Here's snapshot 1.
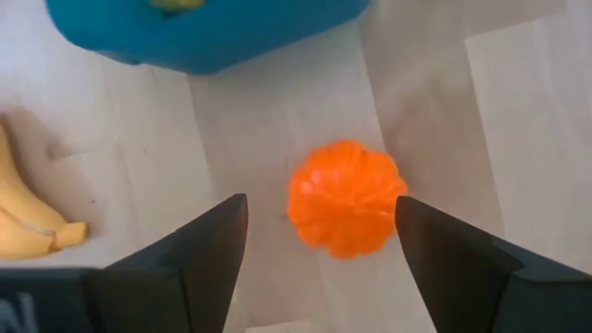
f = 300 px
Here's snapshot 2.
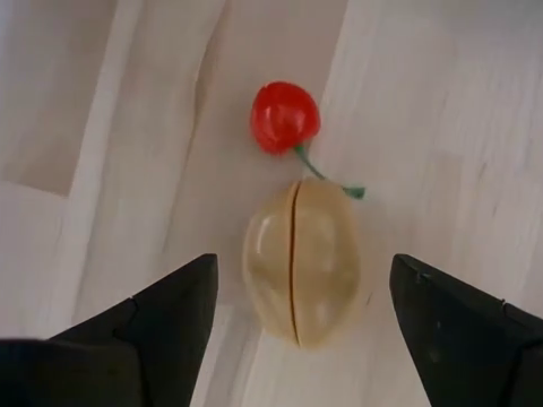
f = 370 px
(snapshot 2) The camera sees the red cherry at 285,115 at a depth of 5.0 inches.
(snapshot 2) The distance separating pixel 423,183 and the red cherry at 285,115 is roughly 2.4 inches.
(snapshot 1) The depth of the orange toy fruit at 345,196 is 4.8 inches.
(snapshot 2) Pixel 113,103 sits 6.0 inches from the camera.
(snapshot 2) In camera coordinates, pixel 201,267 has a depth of 3.6 inches.
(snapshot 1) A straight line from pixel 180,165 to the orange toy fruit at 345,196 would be 3.8 inches long.
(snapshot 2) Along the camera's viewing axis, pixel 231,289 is 5.8 inches out.
